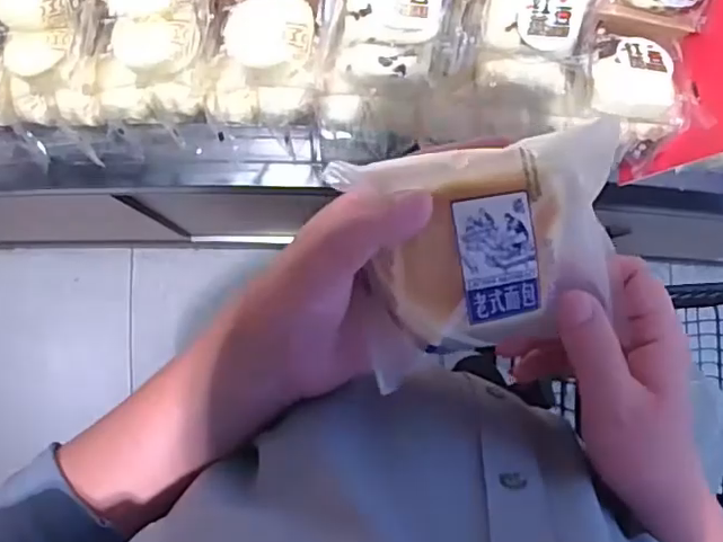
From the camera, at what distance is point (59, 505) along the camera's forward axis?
0.31 meters

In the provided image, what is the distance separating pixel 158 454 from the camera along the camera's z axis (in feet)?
1.09

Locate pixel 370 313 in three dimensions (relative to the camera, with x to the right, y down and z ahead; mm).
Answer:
(4, 20, 330)

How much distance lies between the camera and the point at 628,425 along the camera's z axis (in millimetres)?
293

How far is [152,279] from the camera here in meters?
1.45

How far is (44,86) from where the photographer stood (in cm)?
47.4

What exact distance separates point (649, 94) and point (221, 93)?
1.043 feet

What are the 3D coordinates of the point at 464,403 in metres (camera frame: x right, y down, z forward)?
(0.053, 0.069, 0.356)

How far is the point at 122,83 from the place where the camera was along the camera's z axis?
1.602 ft

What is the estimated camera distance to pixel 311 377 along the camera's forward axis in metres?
0.34

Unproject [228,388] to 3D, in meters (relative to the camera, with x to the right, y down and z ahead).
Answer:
(-0.066, 0.055, 0.331)

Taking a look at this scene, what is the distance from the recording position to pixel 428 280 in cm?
30.4

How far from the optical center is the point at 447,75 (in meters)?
0.47
